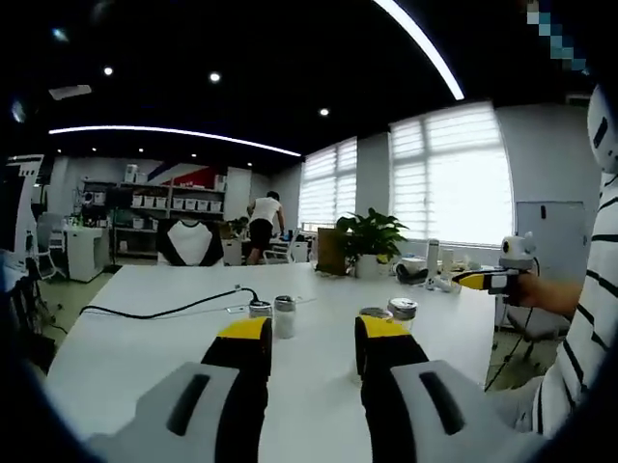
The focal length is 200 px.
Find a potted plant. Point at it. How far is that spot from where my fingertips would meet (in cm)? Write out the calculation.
Where the fingertips would meet: at (311, 307), depth ≈ 12.4 cm
Potted plant: at (370, 238), depth ≈ 100.3 cm
Ahead = object depth - fingertip depth = 100.3 - 12.4 = 87.9 cm
Right of the fingertips ≈ 28.0 cm
Down from the fingertips ≈ -0.2 cm
Total distance = √(ahead² + right² + down²) = √(87.9² + 28.0² + (-0.2)²) = 92.3 cm
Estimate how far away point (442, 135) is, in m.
2.053
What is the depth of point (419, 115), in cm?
229.4
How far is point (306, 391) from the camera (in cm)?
23.0
